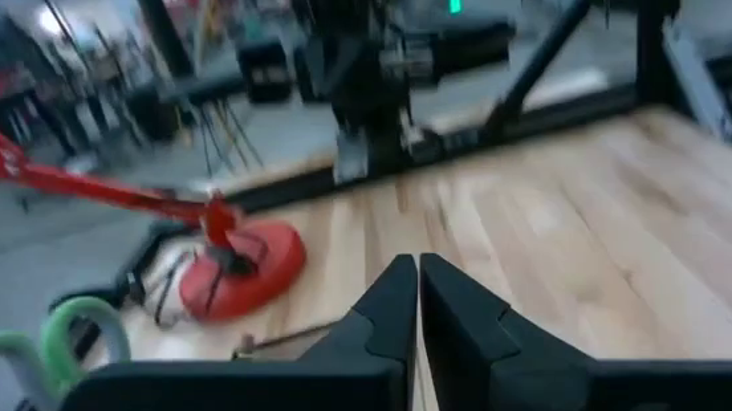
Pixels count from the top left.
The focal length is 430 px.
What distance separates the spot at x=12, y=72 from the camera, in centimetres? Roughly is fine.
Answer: 325 centimetres
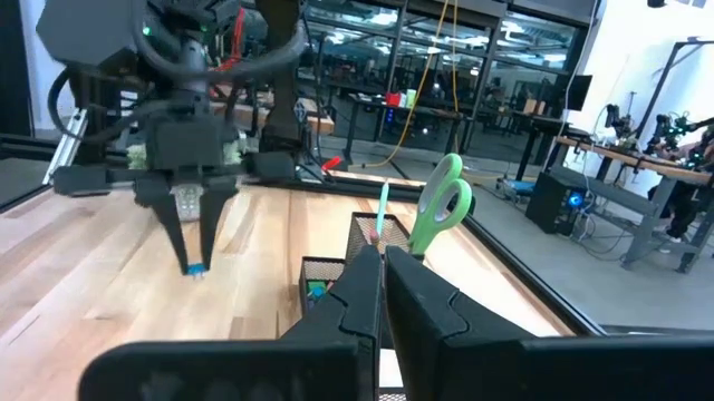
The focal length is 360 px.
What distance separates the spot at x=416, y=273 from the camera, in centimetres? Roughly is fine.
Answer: 8 centimetres
